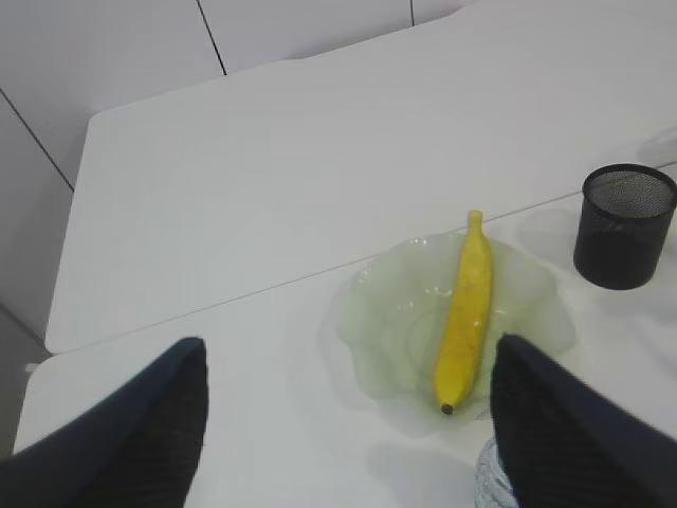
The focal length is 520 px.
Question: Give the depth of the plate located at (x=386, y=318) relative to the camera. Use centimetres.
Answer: ~56.2 centimetres

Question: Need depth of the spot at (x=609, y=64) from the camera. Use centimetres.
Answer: ~85.5 centimetres

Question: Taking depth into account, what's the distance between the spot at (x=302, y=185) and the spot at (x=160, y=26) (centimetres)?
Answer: ~45.7 centimetres

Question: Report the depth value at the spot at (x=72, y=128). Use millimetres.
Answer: ~1060 millimetres

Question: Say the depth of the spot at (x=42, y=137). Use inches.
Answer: ~41.5 inches

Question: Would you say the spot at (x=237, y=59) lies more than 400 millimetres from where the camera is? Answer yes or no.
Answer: yes

